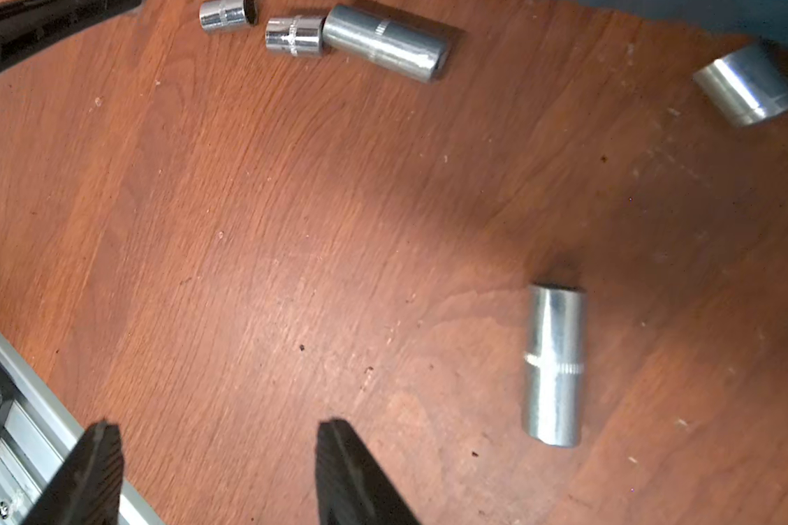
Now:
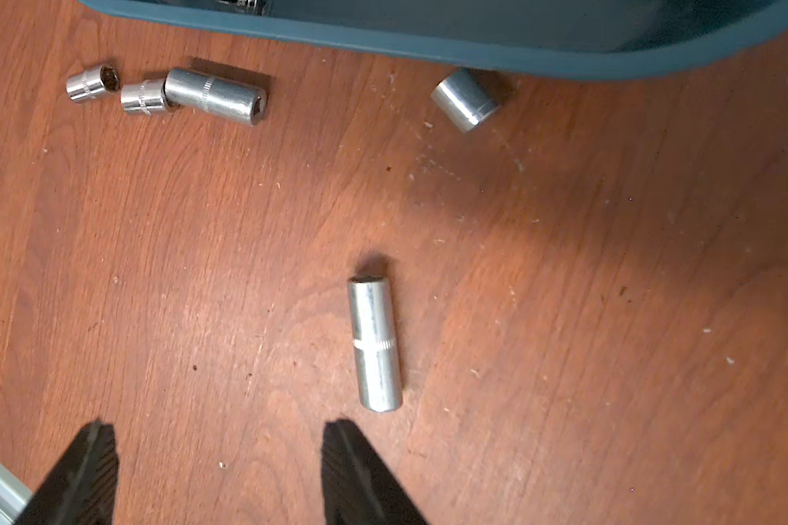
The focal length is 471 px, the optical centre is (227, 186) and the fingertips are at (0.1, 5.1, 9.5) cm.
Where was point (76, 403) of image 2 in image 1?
[154, 358]
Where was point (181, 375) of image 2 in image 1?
[283, 353]
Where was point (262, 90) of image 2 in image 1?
[447, 42]
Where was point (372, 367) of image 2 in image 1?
[547, 391]
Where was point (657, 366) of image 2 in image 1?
out of view
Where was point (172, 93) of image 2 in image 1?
[331, 32]
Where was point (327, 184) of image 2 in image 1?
[513, 166]
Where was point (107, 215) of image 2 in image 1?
[221, 163]
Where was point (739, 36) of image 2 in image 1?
out of view
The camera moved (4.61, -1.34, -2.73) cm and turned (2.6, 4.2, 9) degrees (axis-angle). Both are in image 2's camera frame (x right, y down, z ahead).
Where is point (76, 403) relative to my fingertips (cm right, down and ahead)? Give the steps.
Match in image 1: (154, 358)
Lens distortion: small
With the camera's turn undone = (154, 358) rotated by (-2.6, -4.2, -9) degrees = (147, 397)
Shift in x = 147 - 76 = 71 px
Pixels from centre = 147 - 227 = -80 px
Depth = (focal length * move right - pixels from centre * move ahead) / shift = (471 * 4.61 - (-80) * (-2.73)) / 71 = (2171.31 - 218.4) / 71 = 1952.91 / 71 = 27.5 cm
Right of the camera ~ -8.8 cm
Down from the camera ~ 11.8 cm
From the fingertips = (right, down, depth) - fingertips = (-8.8, 11.8, 27.5) - (0.1, 5.1, 9.5) = (-8.9, 6.7, 18.0) cm
Between the fingers? no
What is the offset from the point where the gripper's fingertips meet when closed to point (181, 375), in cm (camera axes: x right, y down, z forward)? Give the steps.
Match in image 1: (283, 353)
Lens distortion: small
With the camera's turn undone = (283, 353) rotated by (-2.6, -4.2, -9) degrees = (276, 368)
Shift in x = 276 - 181 = 95 px
Pixels from centre = 276 - 227 = 49 px
Depth = (focal length * move right - pixels from centre * move ahead) / shift = (471 * 4.61 - 49 * (-2.73)) / 95 = (2171.31 - (-133.77)) / 95 = 2305.08 / 95 = 24.3 cm
Right of the camera ~ -2.4 cm
Down from the camera ~ 9.1 cm
From the fingertips = (right, down, depth) - fingertips = (-2.4, 9.1, 24.3) - (0.1, 5.1, 9.5) = (-2.5, 4.0, 14.8) cm
Between the fingers? no
